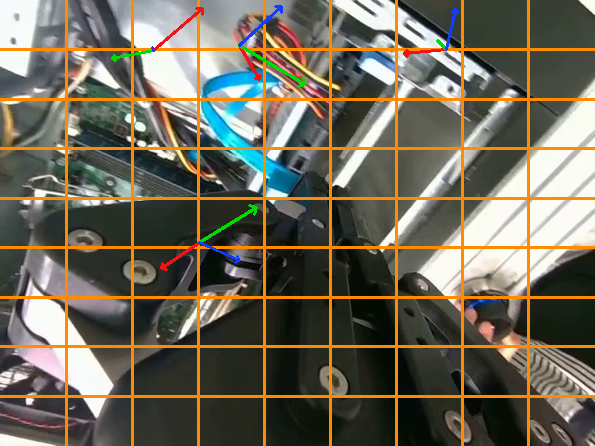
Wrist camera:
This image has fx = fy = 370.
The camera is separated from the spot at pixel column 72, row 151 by 312 millimeters.
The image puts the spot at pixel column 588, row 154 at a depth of 373 millimeters.
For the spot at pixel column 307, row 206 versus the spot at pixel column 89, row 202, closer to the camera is the spot at pixel column 307, row 206.
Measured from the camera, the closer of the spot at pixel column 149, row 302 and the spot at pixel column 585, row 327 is the spot at pixel column 149, row 302.
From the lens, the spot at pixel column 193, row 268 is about 94 millimeters away.
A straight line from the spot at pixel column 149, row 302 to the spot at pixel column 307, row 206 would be 73 millimeters long.
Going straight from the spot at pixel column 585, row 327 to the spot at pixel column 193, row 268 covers 810 millimeters.
